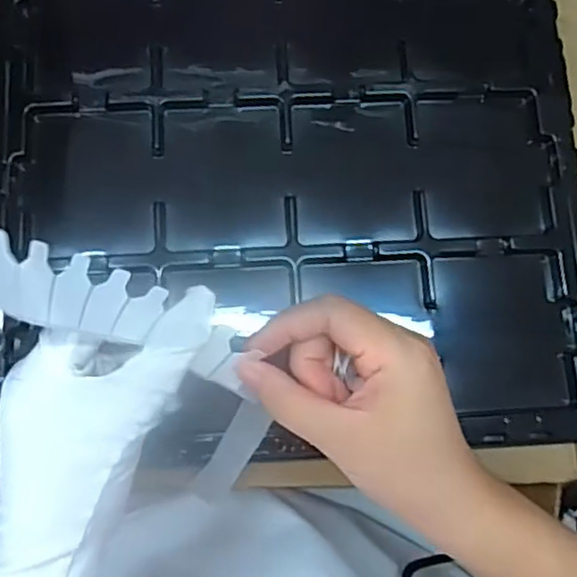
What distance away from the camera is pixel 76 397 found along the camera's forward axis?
0.958 ft

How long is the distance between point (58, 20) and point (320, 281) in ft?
0.790

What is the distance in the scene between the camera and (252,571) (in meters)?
0.416

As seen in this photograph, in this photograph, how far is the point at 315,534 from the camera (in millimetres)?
428

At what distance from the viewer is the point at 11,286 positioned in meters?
0.218

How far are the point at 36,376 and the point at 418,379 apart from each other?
168mm

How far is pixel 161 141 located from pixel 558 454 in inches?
12.60

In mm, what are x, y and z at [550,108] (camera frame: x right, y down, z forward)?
(173, -121, 425)

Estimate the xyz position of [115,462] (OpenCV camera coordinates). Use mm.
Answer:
(-74, 72, 289)

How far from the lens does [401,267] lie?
416 mm

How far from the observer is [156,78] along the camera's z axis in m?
0.406

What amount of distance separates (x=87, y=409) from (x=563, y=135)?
1.097 feet

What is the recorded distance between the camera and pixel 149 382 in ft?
0.960

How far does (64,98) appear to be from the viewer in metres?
0.405

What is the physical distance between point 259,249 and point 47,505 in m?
0.183

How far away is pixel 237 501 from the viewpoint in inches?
18.31

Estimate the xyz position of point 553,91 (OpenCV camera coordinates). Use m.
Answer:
(0.175, -0.132, 0.425)

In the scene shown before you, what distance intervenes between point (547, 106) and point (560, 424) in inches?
7.94
